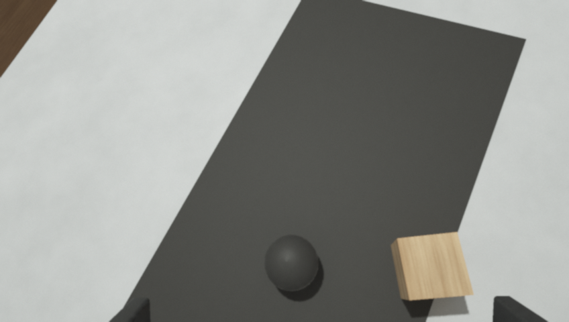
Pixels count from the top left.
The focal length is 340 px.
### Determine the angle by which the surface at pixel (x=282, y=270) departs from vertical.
69°

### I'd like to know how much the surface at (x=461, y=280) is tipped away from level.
0°

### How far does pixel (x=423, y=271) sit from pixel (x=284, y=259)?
9 centimetres

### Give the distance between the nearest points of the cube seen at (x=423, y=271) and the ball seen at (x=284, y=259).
6 centimetres

